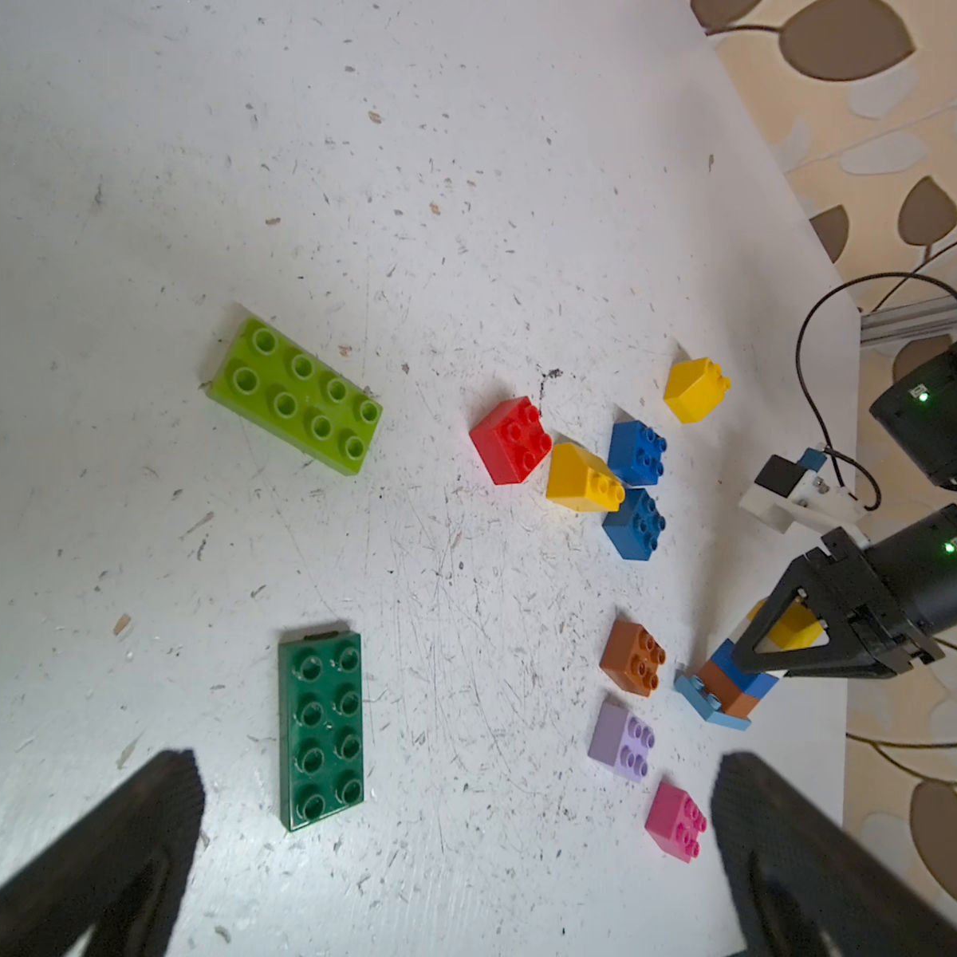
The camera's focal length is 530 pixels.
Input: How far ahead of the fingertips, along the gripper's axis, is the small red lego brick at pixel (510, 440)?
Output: 18.2 centimetres forward.
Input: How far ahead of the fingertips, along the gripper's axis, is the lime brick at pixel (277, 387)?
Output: 13.1 centimetres forward.
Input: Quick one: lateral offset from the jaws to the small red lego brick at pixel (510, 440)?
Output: 2.7 centimetres right.
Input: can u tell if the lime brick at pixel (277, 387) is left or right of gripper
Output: Left, no doubt.
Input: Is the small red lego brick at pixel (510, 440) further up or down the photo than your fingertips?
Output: The small red lego brick at pixel (510, 440) is further up in the photo.
